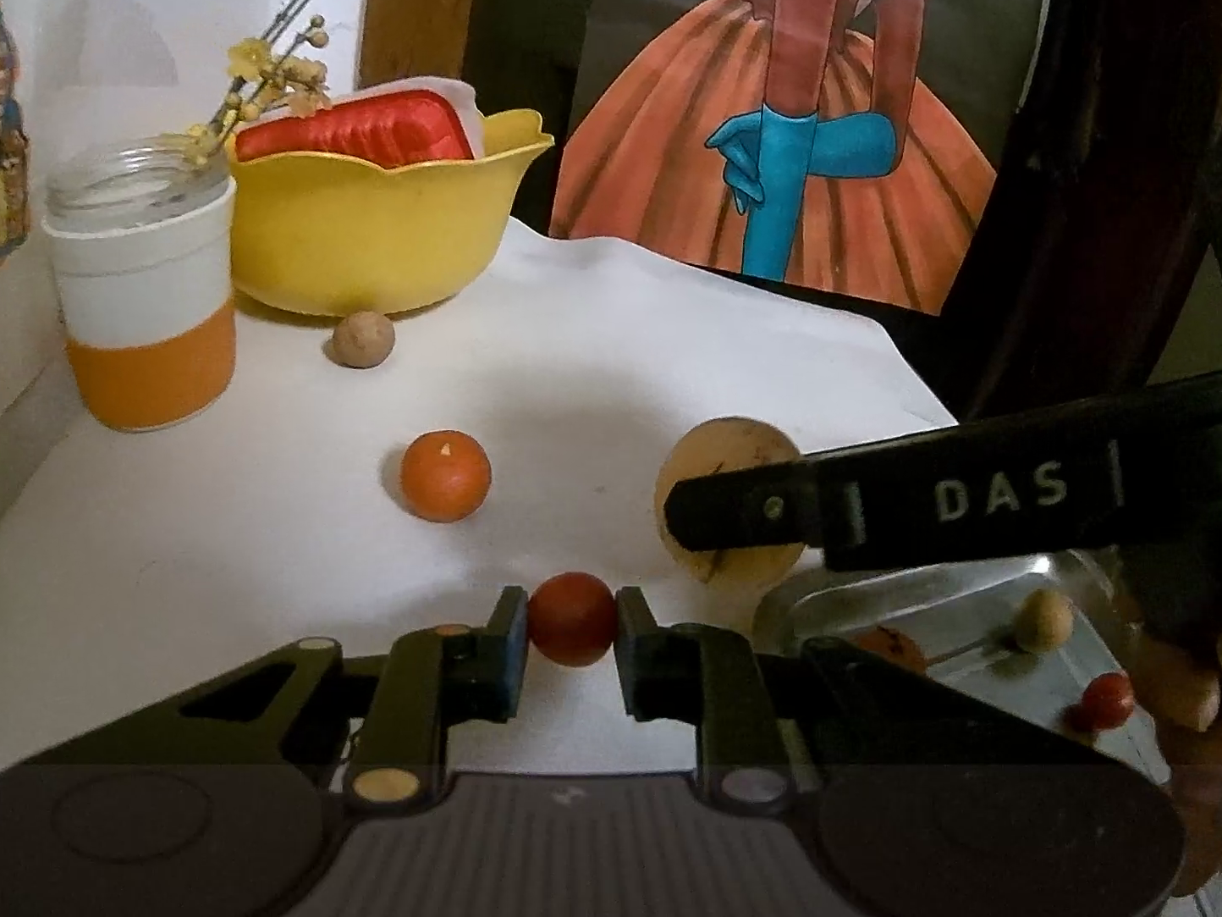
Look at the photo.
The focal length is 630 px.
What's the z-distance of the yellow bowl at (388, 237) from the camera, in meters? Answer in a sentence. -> In camera coordinates, the yellow bowl at (388, 237) has a depth of 0.265 m.
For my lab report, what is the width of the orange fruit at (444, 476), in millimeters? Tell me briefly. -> The width of the orange fruit at (444, 476) is 32 mm.
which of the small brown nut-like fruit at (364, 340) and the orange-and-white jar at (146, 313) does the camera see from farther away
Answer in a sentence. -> Out of the small brown nut-like fruit at (364, 340) and the orange-and-white jar at (146, 313), the one further from the camera is the small brown nut-like fruit.
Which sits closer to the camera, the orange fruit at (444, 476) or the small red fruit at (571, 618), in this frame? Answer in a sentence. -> Of the orange fruit at (444, 476) and the small red fruit at (571, 618), nearest the camera position is the small red fruit.
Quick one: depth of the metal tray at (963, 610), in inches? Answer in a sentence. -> The camera is separated from the metal tray at (963, 610) by 8.5 in.
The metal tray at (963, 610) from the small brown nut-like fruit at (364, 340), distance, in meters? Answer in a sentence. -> As the crow flies, the metal tray at (963, 610) to the small brown nut-like fruit at (364, 340) is 0.286 m.
